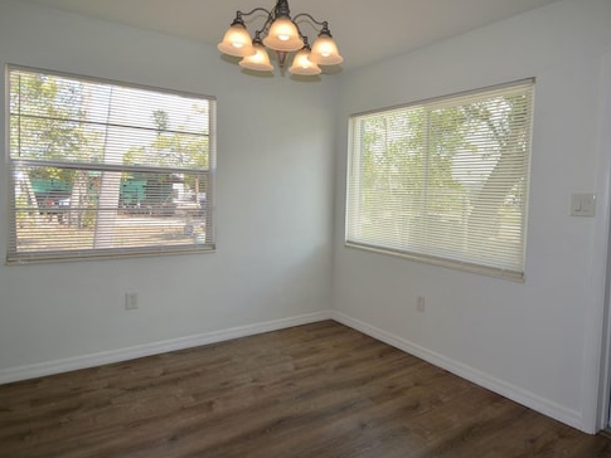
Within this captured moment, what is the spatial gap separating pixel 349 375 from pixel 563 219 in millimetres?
1829

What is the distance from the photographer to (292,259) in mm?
4065

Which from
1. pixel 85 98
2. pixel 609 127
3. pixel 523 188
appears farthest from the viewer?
pixel 85 98

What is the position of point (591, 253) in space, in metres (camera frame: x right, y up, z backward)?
(1.64, -0.14, -2.18)

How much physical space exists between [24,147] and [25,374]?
5.13 ft

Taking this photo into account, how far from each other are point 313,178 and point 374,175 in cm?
65

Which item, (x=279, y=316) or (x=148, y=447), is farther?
(x=279, y=316)

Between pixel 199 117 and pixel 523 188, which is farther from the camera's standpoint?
pixel 199 117

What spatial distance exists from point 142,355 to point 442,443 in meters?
2.37

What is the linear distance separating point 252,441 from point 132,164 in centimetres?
220

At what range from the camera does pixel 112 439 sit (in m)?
2.32

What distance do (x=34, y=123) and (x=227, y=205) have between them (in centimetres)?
145

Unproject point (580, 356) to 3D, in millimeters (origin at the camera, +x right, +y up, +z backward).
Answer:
(1616, -752, -2258)

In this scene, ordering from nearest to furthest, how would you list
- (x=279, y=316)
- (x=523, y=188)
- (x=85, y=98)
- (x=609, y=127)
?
(x=609, y=127)
(x=523, y=188)
(x=85, y=98)
(x=279, y=316)

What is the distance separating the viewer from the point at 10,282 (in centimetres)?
293

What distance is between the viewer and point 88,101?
10.1 feet

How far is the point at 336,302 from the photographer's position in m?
4.29

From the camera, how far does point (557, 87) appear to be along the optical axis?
91.4 inches

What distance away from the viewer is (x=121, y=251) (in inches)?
129

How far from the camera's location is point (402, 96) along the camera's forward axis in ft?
11.1

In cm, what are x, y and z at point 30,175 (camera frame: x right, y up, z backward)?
(-186, 37, -294)

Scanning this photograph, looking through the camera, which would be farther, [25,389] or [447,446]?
[25,389]

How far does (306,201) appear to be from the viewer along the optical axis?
410 cm
